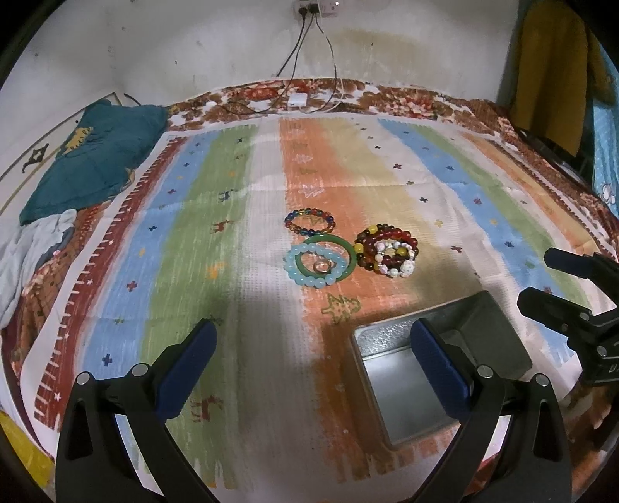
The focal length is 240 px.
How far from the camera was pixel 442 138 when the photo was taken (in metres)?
0.62

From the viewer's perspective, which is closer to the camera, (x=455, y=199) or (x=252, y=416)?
(x=252, y=416)

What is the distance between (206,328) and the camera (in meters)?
0.10

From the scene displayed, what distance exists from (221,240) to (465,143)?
79.8 cm

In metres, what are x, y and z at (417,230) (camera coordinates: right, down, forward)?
(0.153, -0.037, 0.327)

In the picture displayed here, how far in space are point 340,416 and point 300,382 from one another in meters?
0.05

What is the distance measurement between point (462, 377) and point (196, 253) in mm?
313

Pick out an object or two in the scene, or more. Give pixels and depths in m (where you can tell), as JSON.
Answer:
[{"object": "teal pillow", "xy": [97, 155]}, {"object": "green bangle", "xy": [352, 258]}, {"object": "small ring", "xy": [323, 266]}, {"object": "white charger", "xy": [297, 100], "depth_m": 0.767}, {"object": "striped cloth", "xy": [232, 194], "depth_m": 0.383}, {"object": "light blue bead bracelet", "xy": [291, 267]}]

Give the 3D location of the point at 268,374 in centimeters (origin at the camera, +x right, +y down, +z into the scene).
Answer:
(-4.0, 10.6, 19.2)

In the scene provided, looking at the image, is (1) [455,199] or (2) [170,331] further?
(1) [455,199]

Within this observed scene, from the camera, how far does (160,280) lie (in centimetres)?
25.9

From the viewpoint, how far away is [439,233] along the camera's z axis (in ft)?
1.06

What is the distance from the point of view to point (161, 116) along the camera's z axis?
64.4 cm

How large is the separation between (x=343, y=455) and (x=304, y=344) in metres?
0.11

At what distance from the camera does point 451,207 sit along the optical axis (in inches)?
14.36

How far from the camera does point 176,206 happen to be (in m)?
0.37

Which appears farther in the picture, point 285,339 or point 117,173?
point 117,173

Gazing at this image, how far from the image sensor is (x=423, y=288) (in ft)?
0.85
